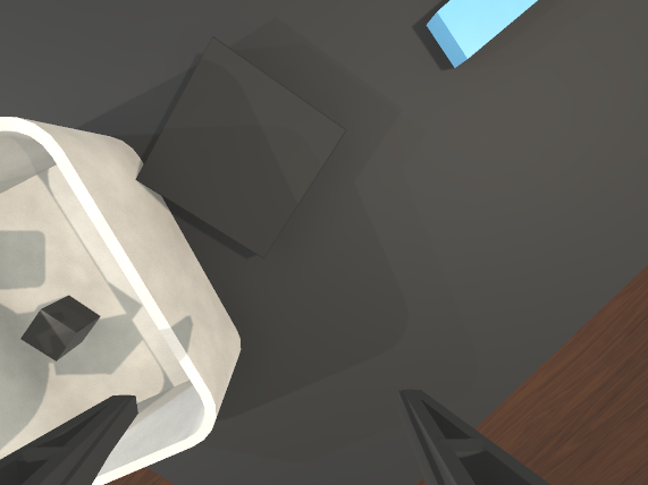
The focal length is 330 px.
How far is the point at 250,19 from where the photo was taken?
0.235 metres

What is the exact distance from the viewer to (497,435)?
50.96 inches

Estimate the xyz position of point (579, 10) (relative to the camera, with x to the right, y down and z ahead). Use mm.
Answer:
(181, -165, 248)

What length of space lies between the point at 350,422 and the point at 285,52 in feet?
1.027

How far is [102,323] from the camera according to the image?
268 mm

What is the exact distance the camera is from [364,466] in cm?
31.5

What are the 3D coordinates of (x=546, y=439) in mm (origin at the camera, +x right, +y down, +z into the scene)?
(853, 760, 1310)

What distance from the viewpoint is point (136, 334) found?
0.892 ft

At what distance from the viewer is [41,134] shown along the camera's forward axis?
0.164m

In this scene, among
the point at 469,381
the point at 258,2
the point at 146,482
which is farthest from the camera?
the point at 146,482

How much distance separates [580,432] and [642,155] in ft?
4.932

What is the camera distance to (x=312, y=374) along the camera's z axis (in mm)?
292

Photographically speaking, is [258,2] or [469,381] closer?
[258,2]

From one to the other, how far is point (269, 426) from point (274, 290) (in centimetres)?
13.2

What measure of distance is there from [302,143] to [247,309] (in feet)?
0.469

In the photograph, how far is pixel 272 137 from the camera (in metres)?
0.226

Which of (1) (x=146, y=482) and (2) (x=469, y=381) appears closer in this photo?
(2) (x=469, y=381)
